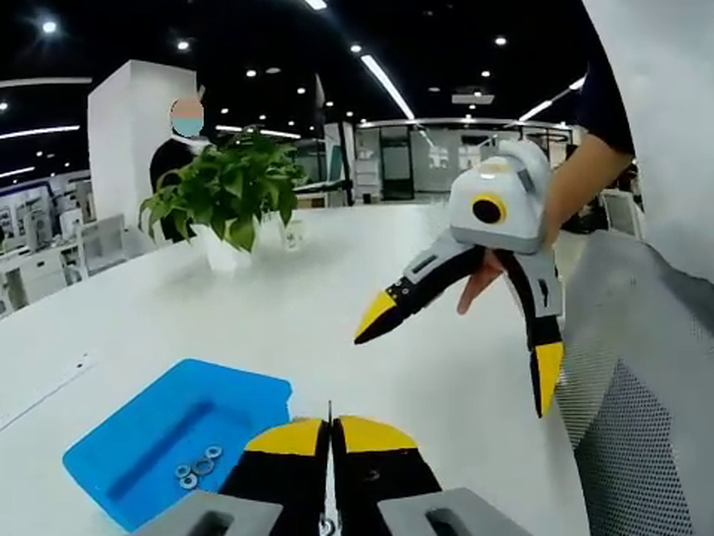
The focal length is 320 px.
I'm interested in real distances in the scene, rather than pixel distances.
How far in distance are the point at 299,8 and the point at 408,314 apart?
3654mm

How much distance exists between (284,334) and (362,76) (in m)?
5.00

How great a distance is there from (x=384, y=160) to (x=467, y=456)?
5857 mm

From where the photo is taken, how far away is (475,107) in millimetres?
5169

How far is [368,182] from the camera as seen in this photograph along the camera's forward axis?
224.30 inches

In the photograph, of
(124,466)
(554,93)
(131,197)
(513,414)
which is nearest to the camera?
(124,466)

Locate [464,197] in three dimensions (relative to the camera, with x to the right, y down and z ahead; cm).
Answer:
(8.1, -5.3, 22.2)

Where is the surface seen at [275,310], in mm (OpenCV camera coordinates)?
(-130, 68, 493)

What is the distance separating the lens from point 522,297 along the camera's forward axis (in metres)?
0.22

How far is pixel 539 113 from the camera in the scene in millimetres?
4870

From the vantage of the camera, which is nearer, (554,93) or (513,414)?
(513,414)

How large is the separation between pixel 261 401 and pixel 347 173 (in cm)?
197.8

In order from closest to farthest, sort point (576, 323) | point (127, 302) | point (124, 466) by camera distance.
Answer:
point (124, 466)
point (576, 323)
point (127, 302)

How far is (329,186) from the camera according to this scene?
202.9 centimetres

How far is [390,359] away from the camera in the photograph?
0.35m

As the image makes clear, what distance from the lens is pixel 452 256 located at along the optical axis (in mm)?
260

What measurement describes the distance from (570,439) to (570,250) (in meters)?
4.35

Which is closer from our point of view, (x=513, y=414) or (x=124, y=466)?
(x=124, y=466)

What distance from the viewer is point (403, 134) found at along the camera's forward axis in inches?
215.24

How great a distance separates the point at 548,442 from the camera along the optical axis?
19.7 centimetres

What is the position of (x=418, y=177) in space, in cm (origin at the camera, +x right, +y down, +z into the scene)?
(116.6, -167.0, 562.0)

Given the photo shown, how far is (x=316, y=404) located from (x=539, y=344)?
20.4 centimetres

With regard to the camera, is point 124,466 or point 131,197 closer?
point 124,466
